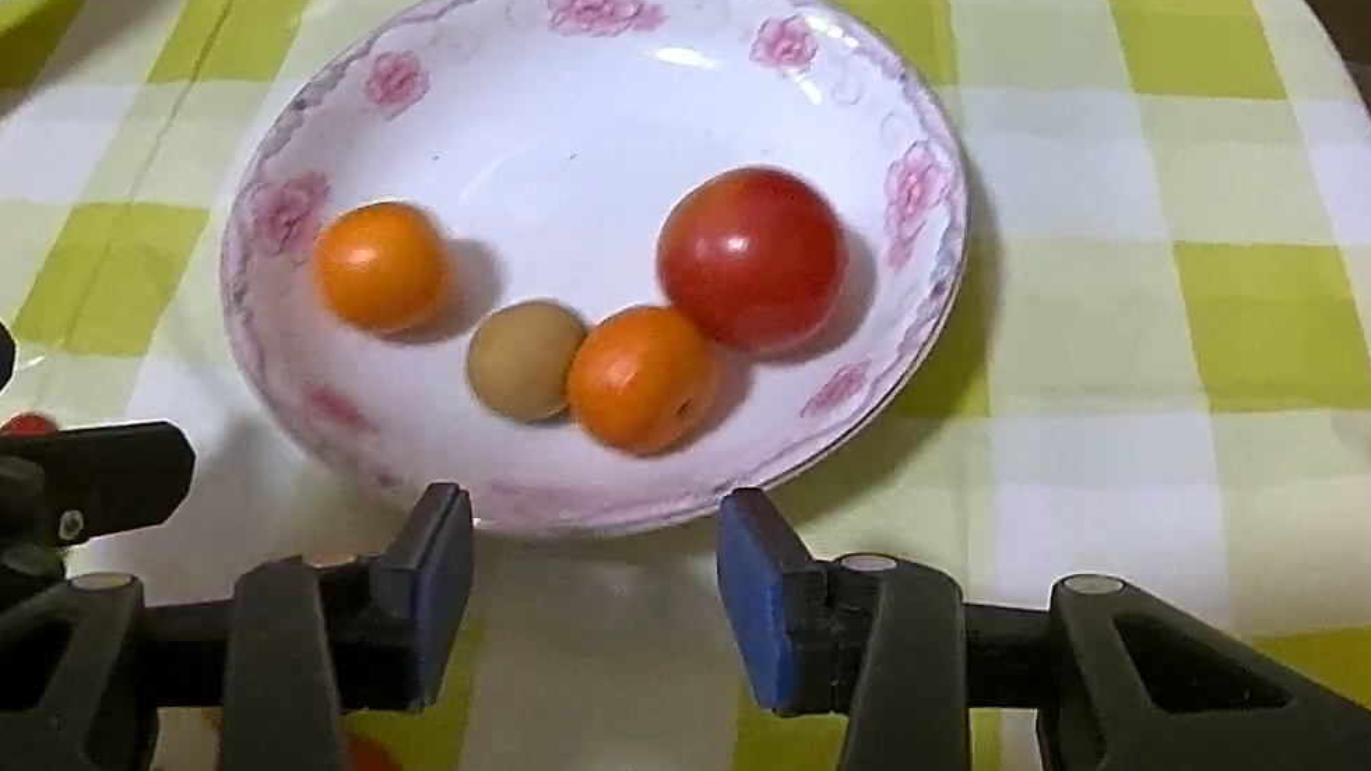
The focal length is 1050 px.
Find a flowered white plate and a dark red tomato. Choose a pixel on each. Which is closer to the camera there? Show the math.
Flowered white plate: pixel (554, 104), depth ≈ 30.6 cm
Dark red tomato: pixel (748, 249), depth ≈ 22.0 cm
Depths: 22.0 < 30.6
Closer to the camera: dark red tomato
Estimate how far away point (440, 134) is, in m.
0.302
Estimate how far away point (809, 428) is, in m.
0.210
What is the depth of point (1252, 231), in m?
0.252
